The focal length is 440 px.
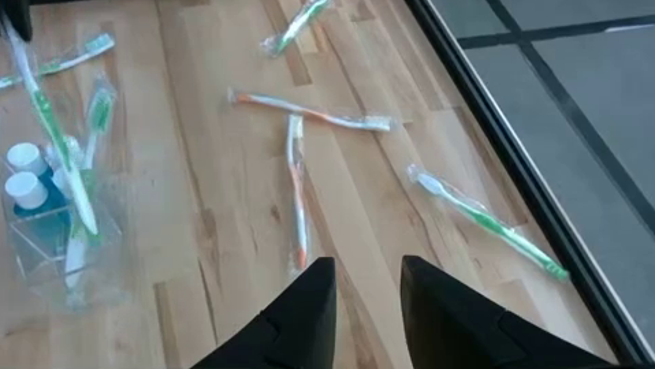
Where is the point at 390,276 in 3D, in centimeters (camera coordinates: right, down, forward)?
(6.2, 9.1, 43.8)

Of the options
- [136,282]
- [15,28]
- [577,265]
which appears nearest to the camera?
[15,28]

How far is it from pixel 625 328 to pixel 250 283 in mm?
365

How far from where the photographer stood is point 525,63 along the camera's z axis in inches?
75.34

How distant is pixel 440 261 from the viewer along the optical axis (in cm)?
45.2

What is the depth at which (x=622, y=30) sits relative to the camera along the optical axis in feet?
6.99

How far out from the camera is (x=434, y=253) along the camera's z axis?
45.6cm

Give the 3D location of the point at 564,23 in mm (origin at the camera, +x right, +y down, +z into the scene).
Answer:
(1111, -753, 2103)

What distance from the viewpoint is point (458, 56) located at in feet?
1.97

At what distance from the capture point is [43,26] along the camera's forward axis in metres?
0.56

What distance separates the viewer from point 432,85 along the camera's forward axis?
0.58 m

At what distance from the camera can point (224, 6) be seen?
0.62 meters

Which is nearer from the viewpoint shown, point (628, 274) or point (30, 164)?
point (30, 164)

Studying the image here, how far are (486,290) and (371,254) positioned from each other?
4.76 inches

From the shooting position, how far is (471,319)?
0.244 ft

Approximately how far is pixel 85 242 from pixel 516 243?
1.334 feet

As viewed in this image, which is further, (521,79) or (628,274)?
(521,79)

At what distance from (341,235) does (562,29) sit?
2.09 metres

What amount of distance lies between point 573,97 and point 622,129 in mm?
228

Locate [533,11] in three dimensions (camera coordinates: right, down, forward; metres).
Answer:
(0.975, -0.814, 2.119)

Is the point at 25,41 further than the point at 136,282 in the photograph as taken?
No

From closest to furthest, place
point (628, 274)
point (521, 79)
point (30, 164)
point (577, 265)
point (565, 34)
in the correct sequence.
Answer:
point (30, 164), point (577, 265), point (628, 274), point (521, 79), point (565, 34)

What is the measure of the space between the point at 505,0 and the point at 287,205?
209.1cm
